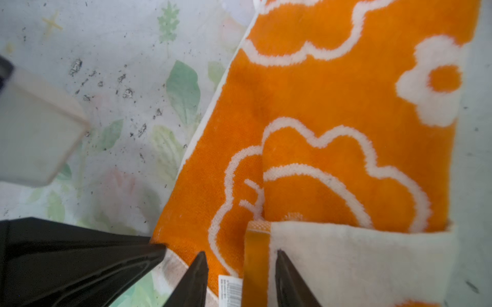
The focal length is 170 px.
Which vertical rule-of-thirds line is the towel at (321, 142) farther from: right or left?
left
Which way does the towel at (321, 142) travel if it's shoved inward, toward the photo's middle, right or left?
left
